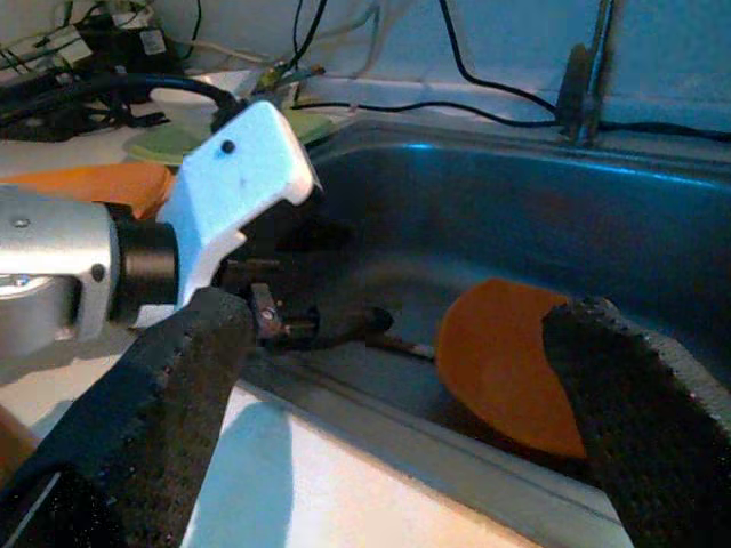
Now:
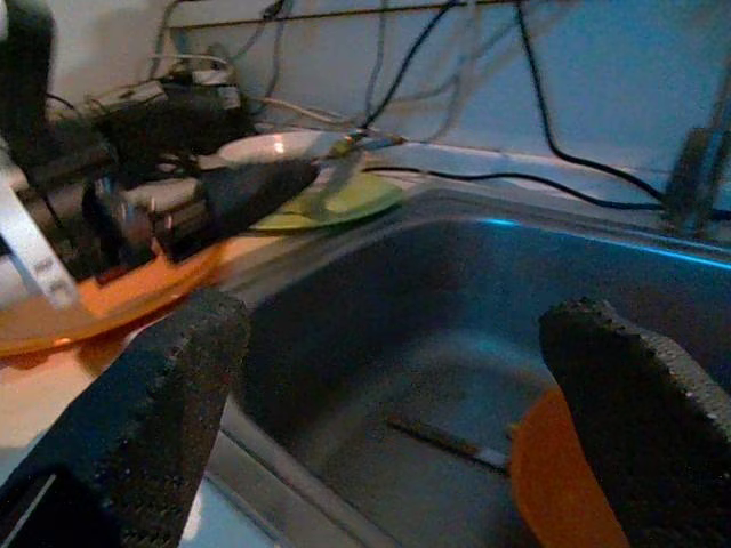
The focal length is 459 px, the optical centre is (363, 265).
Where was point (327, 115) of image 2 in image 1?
[255, 56]
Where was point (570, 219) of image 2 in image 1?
[483, 139]
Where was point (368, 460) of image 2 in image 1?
[321, 364]
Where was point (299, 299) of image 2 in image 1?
hidden
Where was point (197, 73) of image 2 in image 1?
[115, 17]
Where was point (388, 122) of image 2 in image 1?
[315, 57]
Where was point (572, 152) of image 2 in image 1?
[483, 77]
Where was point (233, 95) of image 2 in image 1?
[158, 39]
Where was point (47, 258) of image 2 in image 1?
moved
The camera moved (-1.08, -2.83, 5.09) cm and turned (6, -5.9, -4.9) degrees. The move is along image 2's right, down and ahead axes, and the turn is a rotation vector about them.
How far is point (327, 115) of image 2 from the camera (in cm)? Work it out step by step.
Match in image 1: (255, 56)
Lens distortion: small
With the camera's turn undone = (255, 56) rotated by (-6, 5.9, 4.9) degrees = (322, 109)
Parallax in y = 109 − 115 = -6 px, too small to triangulate
Depth by eye ≈ 70.7 cm
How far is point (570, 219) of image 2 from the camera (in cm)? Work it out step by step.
Match in image 1: (483, 139)
Lens distortion: small
With the camera's turn undone = (483, 139) rotated by (-6, 5.9, 4.9) degrees = (540, 199)
Parallax in x = 540 − 570 = -30 px
Pixels from centre = 540 − 363 = 177 px
Depth = (focal length × move right − pixels from centre × move ahead) ÷ parallax = (459 × (-1.08) − 177 × 5.09) ÷ (-30) = (-495.72 − 900.93) ÷ (-30) = -1396.65 ÷ (-30) = 46.6 cm
